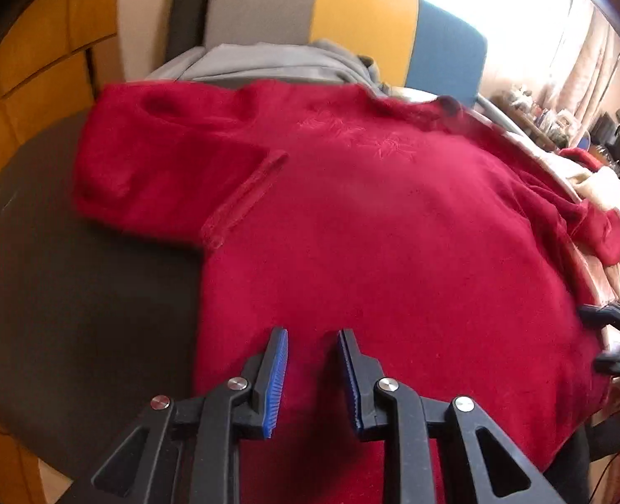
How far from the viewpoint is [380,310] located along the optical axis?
0.134 m

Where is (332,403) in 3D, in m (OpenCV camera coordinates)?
(0.010, 0.069, 0.103)

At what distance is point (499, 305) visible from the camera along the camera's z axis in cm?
13.4

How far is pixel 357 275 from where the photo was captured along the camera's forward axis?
0.478ft

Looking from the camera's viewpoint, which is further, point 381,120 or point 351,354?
point 381,120

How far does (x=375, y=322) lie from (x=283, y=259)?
6.3cm

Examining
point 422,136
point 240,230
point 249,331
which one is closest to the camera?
point 249,331

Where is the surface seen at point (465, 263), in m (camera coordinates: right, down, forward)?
(0.106, 0.007, 0.152)

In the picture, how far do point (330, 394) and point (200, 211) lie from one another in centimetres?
12.8

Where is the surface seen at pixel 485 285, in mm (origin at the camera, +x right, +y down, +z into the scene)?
(117, 21, 142)

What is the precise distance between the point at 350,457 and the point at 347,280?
94mm

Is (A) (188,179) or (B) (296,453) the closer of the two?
(B) (296,453)

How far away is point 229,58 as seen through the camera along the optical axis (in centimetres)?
55.7

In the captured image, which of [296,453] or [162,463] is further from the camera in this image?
[296,453]

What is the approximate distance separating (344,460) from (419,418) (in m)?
0.057

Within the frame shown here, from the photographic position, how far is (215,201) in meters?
0.156

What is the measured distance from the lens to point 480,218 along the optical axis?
17.5cm

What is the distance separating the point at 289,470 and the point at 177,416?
0.062 meters

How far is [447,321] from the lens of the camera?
5.18 inches

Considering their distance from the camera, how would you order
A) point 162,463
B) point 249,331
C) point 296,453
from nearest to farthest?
point 162,463
point 296,453
point 249,331

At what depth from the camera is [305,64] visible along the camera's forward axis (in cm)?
56.2

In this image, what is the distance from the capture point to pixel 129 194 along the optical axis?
6.02 inches

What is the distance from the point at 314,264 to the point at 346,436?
3.71 inches
